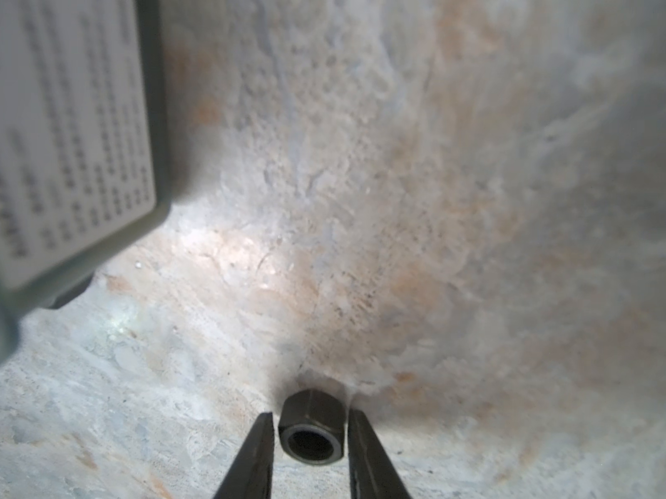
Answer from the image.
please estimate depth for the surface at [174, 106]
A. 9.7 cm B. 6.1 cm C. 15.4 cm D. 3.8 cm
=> B. 6.1 cm
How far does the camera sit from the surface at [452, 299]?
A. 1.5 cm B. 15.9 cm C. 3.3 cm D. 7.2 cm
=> D. 7.2 cm
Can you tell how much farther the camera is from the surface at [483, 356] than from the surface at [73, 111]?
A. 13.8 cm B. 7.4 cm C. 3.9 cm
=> C. 3.9 cm
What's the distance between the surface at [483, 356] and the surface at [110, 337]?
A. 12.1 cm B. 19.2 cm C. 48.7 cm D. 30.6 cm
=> A. 12.1 cm
